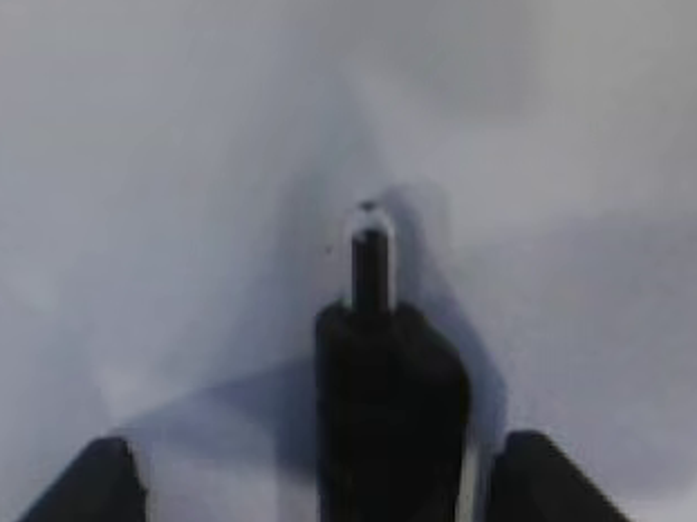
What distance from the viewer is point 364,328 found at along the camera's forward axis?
109mm

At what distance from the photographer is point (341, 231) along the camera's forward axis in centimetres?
11.3

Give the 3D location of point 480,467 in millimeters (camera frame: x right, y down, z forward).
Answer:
(15, 23, 123)

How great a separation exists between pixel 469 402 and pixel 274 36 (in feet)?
0.141

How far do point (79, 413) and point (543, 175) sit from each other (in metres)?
0.055

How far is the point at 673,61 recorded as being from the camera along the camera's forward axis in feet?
0.358

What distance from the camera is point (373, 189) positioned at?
0.112 m

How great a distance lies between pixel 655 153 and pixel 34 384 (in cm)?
6.9

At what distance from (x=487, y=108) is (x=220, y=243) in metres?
0.030

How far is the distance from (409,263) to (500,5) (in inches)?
1.09

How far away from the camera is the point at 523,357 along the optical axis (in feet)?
0.390

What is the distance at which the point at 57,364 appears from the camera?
0.116 metres

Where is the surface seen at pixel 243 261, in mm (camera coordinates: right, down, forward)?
(-11, 0, 113)

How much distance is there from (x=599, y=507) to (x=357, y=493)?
0.026 metres

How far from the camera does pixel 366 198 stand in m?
0.112

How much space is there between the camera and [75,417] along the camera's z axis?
0.118m

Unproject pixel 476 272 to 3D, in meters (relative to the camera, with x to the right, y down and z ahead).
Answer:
(0.013, 0.001, 0.115)

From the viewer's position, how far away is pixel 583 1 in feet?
0.350
